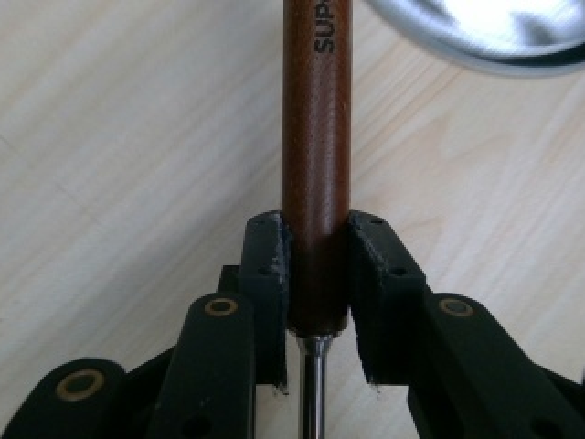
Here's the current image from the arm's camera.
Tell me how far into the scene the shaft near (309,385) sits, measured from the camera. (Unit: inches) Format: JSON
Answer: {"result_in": 3.6}
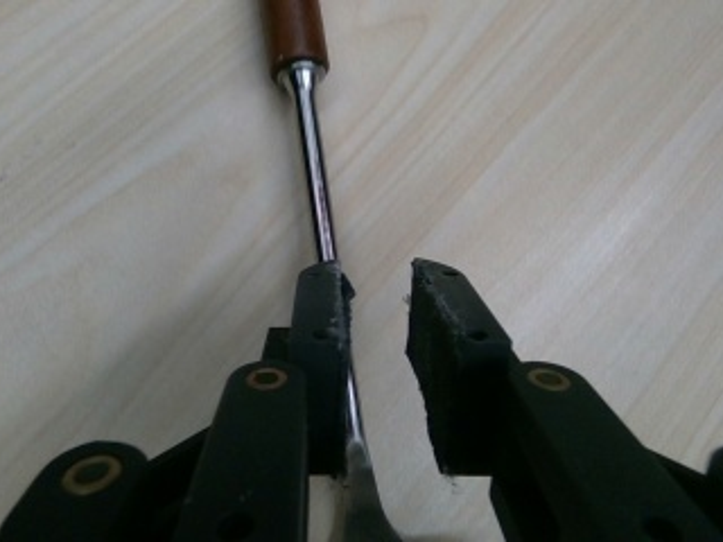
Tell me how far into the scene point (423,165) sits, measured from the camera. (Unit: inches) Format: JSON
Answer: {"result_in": 6.1}
